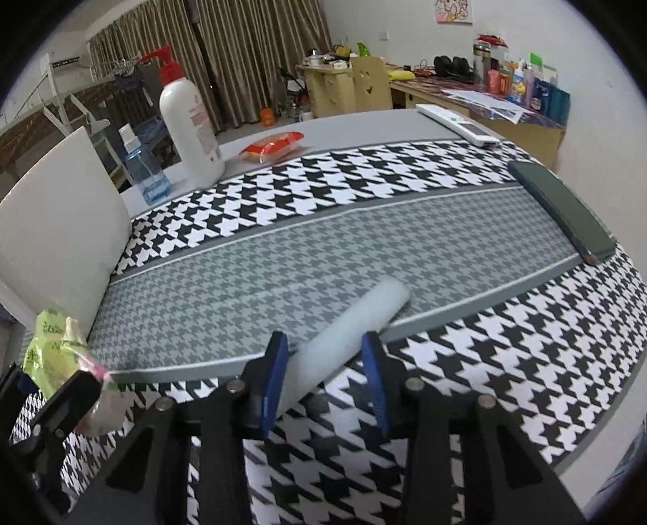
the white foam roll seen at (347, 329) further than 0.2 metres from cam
no
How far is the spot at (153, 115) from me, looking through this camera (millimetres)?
about 2334 millimetres
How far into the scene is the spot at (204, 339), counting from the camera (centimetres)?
about 14.3 centimetres
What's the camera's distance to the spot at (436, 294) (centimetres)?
about 14.1 centimetres
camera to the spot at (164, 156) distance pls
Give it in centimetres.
about 252.5 centimetres
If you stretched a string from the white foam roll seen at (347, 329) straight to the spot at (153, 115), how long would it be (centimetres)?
about 399.8 centimetres
